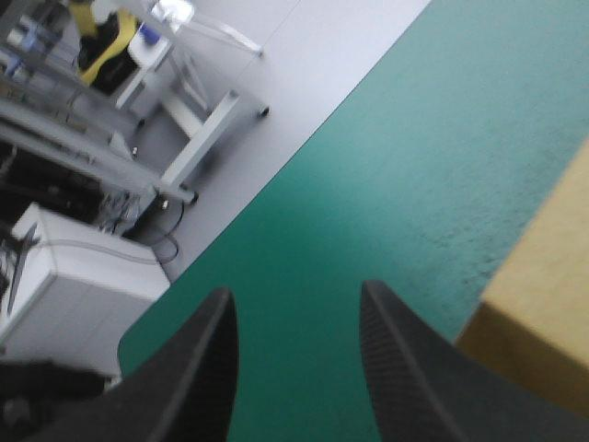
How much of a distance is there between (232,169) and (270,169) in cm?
25.6

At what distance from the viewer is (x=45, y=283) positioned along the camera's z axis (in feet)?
5.04

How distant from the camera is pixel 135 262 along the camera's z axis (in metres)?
2.02

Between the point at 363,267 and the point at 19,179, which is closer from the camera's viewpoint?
the point at 363,267

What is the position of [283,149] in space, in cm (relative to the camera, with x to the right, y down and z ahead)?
(-3.1, -21.7, 202.1)

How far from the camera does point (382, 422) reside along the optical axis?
0.10 meters

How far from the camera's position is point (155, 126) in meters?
2.88

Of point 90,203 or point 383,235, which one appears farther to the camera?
point 90,203

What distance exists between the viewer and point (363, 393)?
48.8 centimetres

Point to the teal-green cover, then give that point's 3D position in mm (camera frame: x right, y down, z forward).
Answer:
(413, 184), at (150, -17, 556)

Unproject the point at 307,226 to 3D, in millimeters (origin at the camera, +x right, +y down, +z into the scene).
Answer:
(24, 39, 632)

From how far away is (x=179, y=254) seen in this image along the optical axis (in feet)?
7.13

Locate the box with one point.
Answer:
(544,305)

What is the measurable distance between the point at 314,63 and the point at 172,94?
88.1 centimetres

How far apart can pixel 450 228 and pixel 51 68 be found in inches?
105.67

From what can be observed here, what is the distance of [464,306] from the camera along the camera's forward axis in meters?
0.46

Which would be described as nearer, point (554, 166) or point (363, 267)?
point (554, 166)

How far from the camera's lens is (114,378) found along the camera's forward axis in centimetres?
188.0

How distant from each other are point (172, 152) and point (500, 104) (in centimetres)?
229.7
